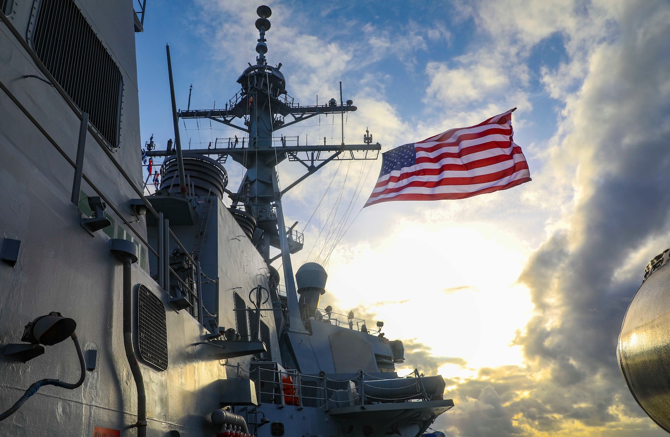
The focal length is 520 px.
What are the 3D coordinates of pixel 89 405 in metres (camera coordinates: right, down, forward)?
(-1.32, 1.01, 2.82)

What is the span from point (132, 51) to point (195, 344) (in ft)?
10.3

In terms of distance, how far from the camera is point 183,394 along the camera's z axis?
443 cm

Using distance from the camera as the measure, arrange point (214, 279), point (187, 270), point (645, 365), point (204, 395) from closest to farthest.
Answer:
point (645, 365) → point (204, 395) → point (187, 270) → point (214, 279)

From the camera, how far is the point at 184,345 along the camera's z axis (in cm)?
478

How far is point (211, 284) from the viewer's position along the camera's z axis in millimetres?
7699

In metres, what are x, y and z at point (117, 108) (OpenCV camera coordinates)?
(-2.01, -1.01, 4.84)

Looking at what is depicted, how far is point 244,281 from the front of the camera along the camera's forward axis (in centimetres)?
956

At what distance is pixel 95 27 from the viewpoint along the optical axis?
4.66 m

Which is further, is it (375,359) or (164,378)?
(375,359)

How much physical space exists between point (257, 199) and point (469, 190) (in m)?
10.0

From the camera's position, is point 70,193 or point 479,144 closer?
point 70,193

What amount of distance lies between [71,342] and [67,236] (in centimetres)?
58

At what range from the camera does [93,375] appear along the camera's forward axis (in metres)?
2.92

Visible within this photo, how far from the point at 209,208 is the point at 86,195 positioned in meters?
4.55

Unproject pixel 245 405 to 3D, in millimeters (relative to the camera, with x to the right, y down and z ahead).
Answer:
(-1099, 2294, 6418)

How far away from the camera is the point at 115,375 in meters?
3.20

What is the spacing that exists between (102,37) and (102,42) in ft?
0.21

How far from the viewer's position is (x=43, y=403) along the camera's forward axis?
239 centimetres

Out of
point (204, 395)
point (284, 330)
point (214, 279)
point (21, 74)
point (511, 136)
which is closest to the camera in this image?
point (21, 74)

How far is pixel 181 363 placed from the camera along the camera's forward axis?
180 inches

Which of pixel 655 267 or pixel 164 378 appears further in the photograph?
pixel 164 378

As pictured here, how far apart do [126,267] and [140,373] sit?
27.7 inches
